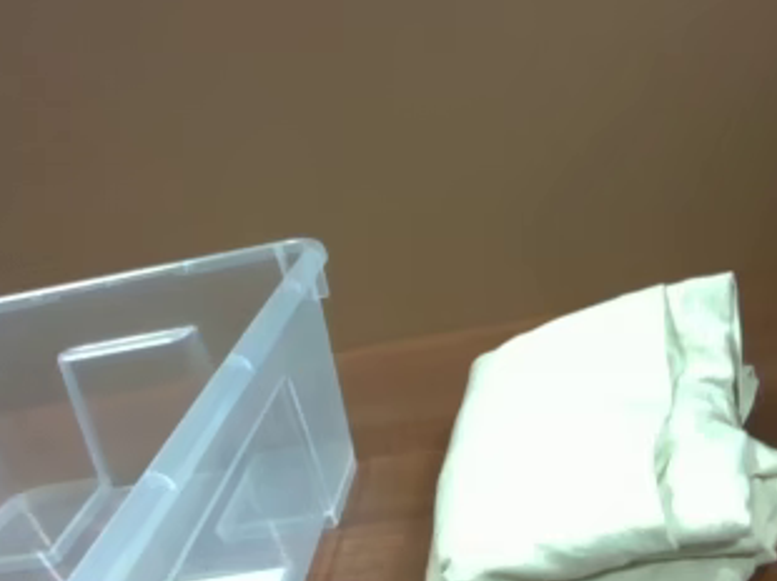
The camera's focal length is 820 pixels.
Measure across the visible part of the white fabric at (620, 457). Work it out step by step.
Real span ~ 13.9 cm
Opposite edges: (439, 478), (755, 442)
Span in pixels = sqrt((755 - 439)**2 + (478 - 442)**2) = 318 px
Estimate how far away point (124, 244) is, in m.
0.608
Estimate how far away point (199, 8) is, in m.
0.532
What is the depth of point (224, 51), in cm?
54.5
